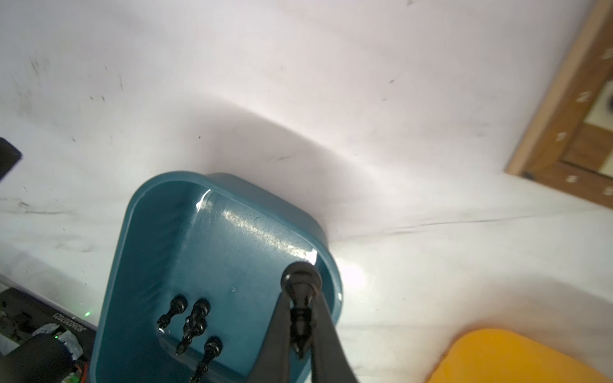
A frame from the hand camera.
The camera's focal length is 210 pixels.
How long would a straight line from the surface at 462,17 to the surface at 63,211 be (centimetres)? Digits only.
42.5
From this vantage point, how far off is the surface at 134,223 (centimetres)? Digits only.
15.8
i need the depth for the teal tray at pixel 155,252
(in centimetres) Digits only.
19.8
Can you tell if the surface at 439,311 is more than 40 centimeters away from the camera? (yes/no)
No
What distance is the surface at 492,102 from the camera at (centimetres)? Digits only.
16.2
Tell me the distance between the surface at 224,56 and the teal tray at pixel 155,252. (in centimetres) Digits only.
17.7
Under 50 centimeters from the camera, the surface at 63,211? (yes/no)
Yes
Where along the depth axis is the surface at 462,17, counting from the camera (centimetres)? Digits only.
15.6
